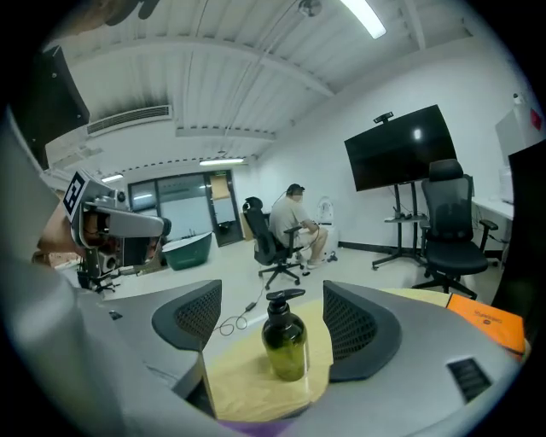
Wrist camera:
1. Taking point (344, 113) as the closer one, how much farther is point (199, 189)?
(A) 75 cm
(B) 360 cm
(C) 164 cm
(B) 360 cm
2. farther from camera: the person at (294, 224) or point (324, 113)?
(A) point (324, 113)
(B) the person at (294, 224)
(A) point (324, 113)
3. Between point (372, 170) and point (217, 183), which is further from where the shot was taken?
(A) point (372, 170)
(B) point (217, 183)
(B) point (217, 183)
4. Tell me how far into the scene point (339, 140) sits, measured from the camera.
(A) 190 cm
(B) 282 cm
(B) 282 cm
